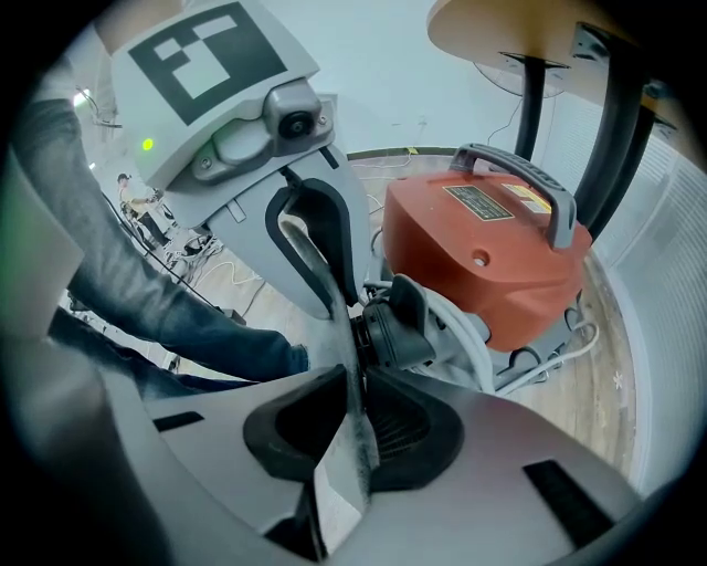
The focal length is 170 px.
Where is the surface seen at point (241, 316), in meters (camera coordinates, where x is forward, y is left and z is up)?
(0.674, 0.535, -0.154)

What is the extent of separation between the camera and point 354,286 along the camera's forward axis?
13.1cm

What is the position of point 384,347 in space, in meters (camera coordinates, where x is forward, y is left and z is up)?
(0.111, -0.020, -0.045)

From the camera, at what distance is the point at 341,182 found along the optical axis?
0.11 metres

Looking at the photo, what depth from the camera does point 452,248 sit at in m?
0.09

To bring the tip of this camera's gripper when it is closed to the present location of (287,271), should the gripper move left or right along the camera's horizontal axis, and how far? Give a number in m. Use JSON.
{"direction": "left", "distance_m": 0.041}

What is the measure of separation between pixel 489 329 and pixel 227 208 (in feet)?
0.66

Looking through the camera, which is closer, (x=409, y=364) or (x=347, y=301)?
(x=409, y=364)

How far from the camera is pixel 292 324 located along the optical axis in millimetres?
597

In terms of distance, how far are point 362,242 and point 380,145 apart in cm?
199.6

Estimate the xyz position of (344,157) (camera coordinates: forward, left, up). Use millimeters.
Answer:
(112, 10, 98)

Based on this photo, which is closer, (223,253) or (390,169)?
(223,253)

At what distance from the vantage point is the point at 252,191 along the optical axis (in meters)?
0.09

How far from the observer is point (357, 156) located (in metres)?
1.61

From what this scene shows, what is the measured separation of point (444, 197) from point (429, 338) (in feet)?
0.38

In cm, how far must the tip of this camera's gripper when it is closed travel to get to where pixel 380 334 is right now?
3.0

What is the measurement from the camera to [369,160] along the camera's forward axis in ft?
4.99

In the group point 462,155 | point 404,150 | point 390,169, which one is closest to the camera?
point 462,155

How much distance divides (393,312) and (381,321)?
11 millimetres

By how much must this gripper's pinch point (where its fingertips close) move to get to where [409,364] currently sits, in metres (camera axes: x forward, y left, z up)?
(0.006, -0.046, -0.007)

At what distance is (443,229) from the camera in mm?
101

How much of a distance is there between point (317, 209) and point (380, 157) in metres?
1.93

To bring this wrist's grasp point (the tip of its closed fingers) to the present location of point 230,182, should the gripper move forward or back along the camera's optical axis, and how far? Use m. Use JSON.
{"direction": "back", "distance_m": 0.026}

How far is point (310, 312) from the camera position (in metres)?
0.12

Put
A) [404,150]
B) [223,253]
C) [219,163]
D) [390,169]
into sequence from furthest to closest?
[404,150]
[390,169]
[223,253]
[219,163]

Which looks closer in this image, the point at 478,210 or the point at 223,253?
the point at 478,210

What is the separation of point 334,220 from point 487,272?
11.0 cm
